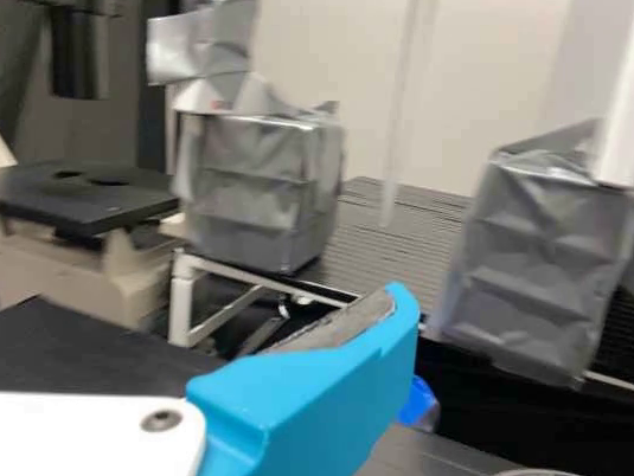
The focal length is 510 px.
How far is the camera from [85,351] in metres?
0.274

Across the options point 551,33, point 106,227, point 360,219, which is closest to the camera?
point 106,227

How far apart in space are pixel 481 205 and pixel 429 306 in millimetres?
103

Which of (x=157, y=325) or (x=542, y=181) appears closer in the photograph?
(x=542, y=181)

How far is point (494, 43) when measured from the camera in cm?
86.0

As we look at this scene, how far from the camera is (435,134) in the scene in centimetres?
93.0

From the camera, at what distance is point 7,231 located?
19.93 inches

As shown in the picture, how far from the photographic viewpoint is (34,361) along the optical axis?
0.855ft

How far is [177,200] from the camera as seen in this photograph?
1.559ft

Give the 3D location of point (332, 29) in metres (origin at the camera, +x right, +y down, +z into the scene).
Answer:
(0.029, -0.395, 0.976)

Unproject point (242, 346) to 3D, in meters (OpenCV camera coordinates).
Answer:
(-0.087, 0.127, 0.605)

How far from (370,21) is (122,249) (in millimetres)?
692

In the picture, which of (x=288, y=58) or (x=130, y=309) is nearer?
(x=130, y=309)

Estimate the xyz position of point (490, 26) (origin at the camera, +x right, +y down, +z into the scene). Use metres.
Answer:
(0.287, -0.351, 0.856)

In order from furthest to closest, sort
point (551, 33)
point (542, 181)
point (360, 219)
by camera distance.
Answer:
point (551, 33) → point (360, 219) → point (542, 181)

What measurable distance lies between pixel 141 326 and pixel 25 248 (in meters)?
0.138

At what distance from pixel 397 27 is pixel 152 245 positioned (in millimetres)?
658

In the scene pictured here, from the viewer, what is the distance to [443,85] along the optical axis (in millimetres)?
908

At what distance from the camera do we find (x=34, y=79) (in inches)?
41.73

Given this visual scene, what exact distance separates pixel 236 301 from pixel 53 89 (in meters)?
0.256

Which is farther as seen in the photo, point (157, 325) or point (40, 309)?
point (157, 325)

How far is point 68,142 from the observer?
3.861 feet

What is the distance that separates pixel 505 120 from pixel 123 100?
0.881m
